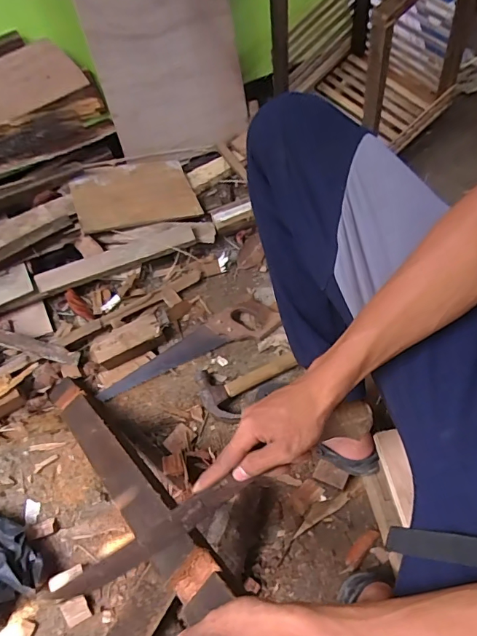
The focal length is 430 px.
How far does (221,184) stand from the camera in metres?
1.13

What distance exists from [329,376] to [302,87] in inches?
40.88

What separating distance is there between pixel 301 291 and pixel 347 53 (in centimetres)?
95.0

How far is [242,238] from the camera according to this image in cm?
104.1

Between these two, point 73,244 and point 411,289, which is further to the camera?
point 73,244

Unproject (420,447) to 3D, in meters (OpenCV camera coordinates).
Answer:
(0.173, 0.126, 0.381)

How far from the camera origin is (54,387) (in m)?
0.86

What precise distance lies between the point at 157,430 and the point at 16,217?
1.812ft

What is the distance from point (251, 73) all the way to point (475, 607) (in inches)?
50.63

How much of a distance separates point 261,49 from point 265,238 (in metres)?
0.95

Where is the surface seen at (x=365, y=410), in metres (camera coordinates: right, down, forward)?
(0.136, 0.104, 0.443)

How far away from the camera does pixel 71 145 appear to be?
105.9 cm

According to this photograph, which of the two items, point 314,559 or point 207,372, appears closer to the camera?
point 314,559

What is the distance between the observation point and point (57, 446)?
797mm

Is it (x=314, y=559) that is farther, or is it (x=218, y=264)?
(x=218, y=264)

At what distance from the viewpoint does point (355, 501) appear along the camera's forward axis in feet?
2.30

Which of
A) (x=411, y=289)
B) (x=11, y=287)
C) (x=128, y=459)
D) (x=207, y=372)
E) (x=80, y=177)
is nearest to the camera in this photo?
(x=411, y=289)

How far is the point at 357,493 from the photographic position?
70.5cm

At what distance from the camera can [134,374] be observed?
85.7cm

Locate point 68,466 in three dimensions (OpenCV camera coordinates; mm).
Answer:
(-315, 286, 774)

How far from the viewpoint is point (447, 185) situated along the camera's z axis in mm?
1152

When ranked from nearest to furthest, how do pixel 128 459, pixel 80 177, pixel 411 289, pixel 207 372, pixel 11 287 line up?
1. pixel 411 289
2. pixel 128 459
3. pixel 207 372
4. pixel 11 287
5. pixel 80 177

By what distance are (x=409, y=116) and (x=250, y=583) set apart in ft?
3.65
